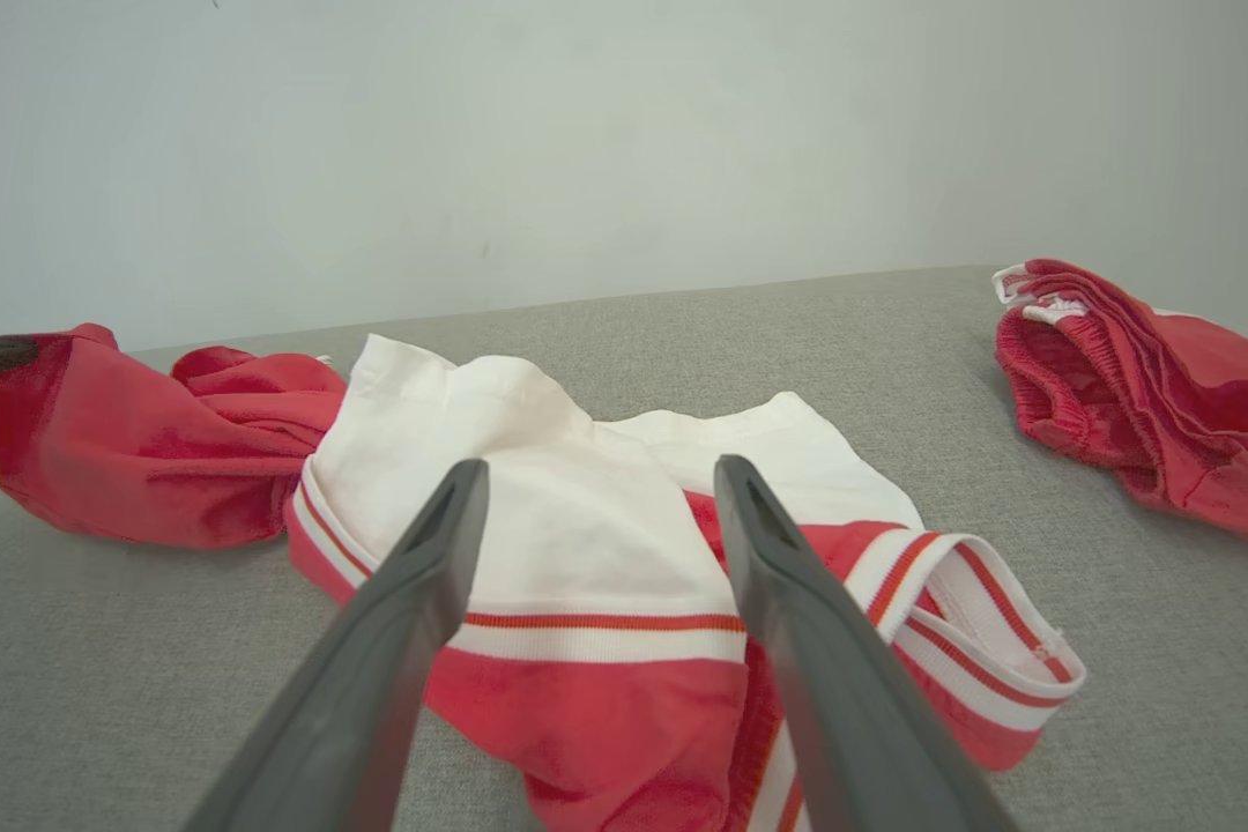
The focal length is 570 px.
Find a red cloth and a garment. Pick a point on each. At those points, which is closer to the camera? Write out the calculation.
Red cloth: at (140, 454), depth: about 22.8 cm
Garment: at (598, 671), depth: about 14.9 cm
Compare the depths: 14.9 < 22.8
Closer: garment
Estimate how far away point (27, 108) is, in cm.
51.3
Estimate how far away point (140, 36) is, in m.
0.487
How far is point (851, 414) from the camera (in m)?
0.273
